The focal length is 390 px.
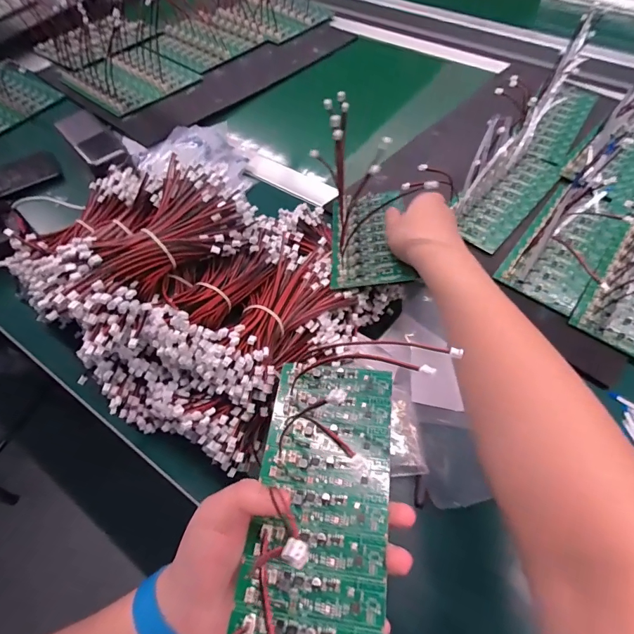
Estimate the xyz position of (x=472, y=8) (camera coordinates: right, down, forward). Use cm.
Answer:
(46.4, -91.9, 117.4)

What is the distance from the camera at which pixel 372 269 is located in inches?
14.56

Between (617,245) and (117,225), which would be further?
(617,245)

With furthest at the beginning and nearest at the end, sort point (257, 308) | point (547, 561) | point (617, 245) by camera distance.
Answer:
point (617, 245) > point (257, 308) > point (547, 561)

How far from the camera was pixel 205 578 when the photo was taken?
223 mm

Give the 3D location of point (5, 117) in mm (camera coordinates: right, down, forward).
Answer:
(-491, -316, 622)

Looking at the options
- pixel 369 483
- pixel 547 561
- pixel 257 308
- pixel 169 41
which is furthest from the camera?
pixel 169 41

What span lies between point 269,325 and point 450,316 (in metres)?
0.145

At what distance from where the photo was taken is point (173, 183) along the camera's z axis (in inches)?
13.48

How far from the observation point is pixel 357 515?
24.1 cm

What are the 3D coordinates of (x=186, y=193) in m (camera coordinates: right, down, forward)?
(-0.110, -0.104, 0.332)

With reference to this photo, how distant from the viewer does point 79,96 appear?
625mm

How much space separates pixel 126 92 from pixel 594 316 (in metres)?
0.713

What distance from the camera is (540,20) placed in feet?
3.721

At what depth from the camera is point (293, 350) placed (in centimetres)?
35.4

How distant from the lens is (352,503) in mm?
244

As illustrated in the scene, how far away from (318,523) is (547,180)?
506mm

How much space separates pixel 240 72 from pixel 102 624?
745 mm

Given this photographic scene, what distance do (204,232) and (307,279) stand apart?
3.87 inches

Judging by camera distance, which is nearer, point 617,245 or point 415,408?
point 415,408

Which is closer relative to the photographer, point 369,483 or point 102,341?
point 369,483

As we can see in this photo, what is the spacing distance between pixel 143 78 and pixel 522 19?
3.693 ft

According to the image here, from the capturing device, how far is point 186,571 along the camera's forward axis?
227mm
